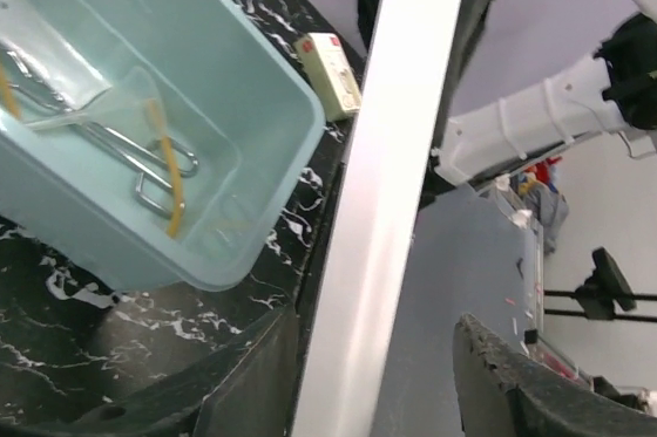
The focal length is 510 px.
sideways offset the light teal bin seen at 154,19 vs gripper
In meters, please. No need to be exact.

0.18 m to the left, approximately.

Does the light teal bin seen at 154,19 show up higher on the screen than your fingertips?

Yes.

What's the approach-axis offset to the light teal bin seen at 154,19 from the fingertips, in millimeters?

That'd be 328 mm.

